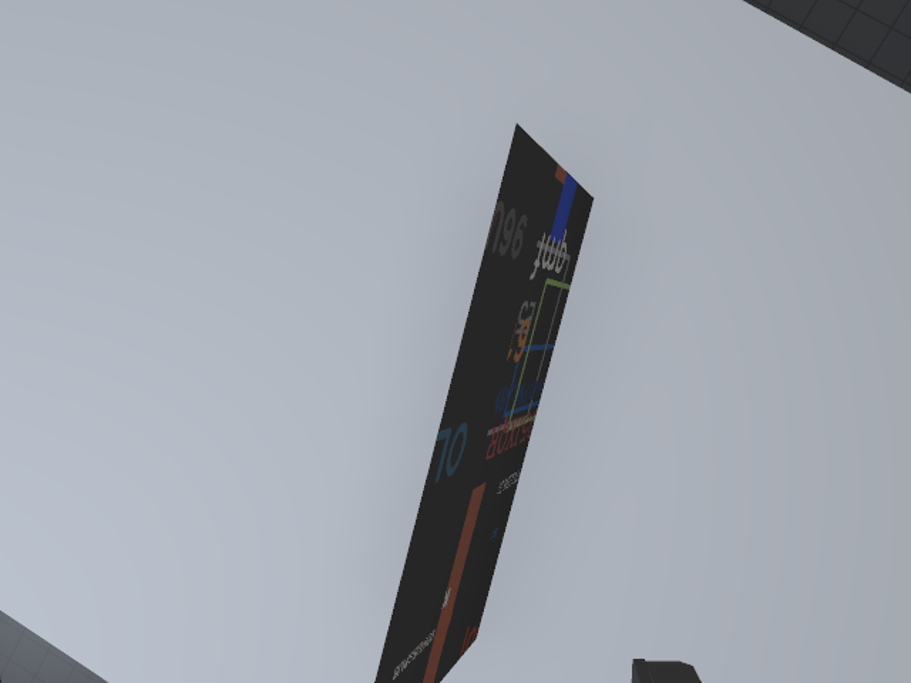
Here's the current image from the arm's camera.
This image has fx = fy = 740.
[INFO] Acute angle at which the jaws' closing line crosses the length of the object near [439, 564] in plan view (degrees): 75 degrees
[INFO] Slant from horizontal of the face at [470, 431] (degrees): 76 degrees
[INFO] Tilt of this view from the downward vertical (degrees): 8 degrees
